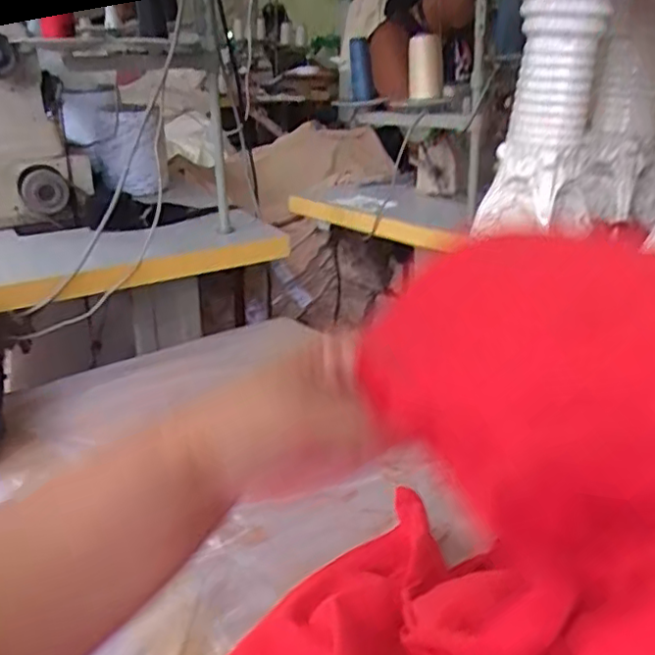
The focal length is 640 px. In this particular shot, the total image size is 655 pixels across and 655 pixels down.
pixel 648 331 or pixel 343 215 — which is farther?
pixel 343 215

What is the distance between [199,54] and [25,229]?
16.58 inches

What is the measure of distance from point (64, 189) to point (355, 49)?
20.52 inches

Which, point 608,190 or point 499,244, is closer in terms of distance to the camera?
point 499,244

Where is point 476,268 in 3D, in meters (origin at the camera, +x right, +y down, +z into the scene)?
(0.056, -0.022, 0.241)

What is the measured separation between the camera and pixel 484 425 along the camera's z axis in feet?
0.947

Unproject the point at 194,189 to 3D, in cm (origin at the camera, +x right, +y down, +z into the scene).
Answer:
(-32.6, -33.9, 157.4)

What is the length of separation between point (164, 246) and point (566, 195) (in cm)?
63.0

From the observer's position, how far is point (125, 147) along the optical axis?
1.179m

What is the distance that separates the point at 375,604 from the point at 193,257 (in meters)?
0.603

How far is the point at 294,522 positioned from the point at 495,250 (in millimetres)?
418

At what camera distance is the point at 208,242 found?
1082 millimetres

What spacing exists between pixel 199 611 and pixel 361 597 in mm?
124

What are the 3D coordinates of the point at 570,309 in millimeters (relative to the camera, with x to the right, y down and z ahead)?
(100, -7, 264)

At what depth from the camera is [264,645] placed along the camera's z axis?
0.443m

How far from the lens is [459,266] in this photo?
0.237 metres

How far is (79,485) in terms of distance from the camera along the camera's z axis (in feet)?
0.882

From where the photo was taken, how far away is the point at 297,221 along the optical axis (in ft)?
4.811

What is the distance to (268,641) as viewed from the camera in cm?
44.5

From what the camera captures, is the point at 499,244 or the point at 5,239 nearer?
the point at 499,244

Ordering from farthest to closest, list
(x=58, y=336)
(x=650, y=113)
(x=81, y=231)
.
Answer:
(x=58, y=336)
(x=81, y=231)
(x=650, y=113)

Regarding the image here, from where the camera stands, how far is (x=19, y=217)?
41.74 inches

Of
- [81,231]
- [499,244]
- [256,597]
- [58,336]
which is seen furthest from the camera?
[58,336]
